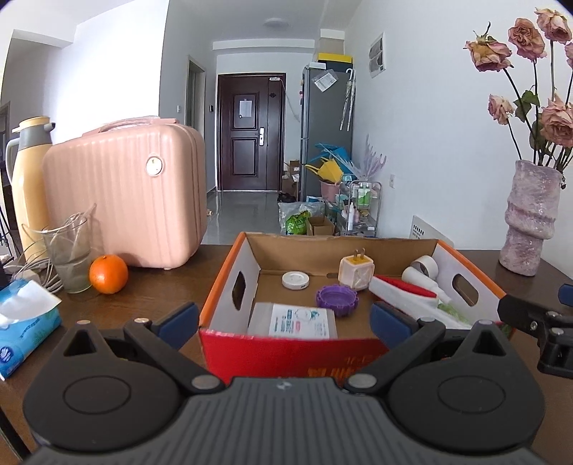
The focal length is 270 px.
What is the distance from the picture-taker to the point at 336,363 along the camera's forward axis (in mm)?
205

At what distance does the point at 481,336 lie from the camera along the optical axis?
0.07 meters

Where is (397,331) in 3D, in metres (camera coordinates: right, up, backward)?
(0.048, -0.039, -0.102)

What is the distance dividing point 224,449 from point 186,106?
3.78 metres

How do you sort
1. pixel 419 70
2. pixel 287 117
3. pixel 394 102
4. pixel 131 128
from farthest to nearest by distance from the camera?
pixel 287 117 → pixel 394 102 → pixel 419 70 → pixel 131 128

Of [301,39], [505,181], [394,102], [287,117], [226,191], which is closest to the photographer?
[505,181]

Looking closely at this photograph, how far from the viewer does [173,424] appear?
42mm

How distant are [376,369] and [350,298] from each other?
28.1 cm

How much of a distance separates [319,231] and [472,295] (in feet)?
6.39

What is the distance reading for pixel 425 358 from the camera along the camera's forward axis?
0.240 ft

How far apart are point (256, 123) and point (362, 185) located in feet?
10.53

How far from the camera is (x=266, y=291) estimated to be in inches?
15.08

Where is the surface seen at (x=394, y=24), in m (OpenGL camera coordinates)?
(0.803, 1.566, -1.362)

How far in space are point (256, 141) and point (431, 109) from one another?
3740 millimetres

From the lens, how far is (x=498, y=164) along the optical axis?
2.365 feet

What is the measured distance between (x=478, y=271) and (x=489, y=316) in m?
0.07

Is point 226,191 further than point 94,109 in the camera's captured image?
Yes

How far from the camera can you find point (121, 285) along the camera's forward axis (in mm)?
353

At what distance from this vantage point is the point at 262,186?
4.81 m

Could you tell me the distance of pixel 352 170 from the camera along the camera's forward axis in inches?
88.09

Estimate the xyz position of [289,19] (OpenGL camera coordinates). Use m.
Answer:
(0.058, 3.020, -2.785)

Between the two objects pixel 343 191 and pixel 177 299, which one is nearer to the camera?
pixel 177 299

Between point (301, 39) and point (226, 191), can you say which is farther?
point (226, 191)
